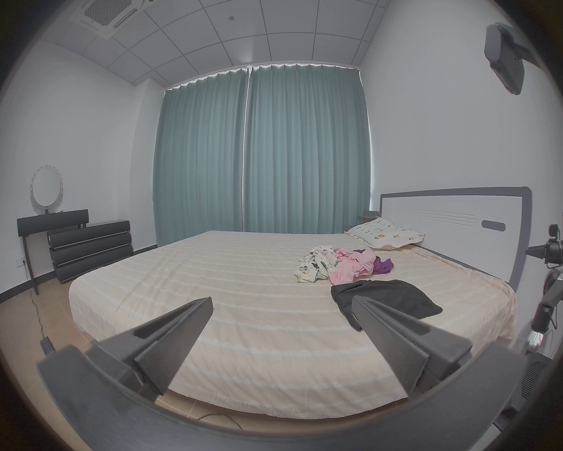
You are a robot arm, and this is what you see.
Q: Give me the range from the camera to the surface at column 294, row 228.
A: 1.99 meters
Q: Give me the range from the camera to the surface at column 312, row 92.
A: 1.69 meters
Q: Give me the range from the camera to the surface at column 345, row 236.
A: 1.47 meters
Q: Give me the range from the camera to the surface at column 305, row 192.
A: 1.92 meters
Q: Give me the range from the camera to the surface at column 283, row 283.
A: 0.59 meters
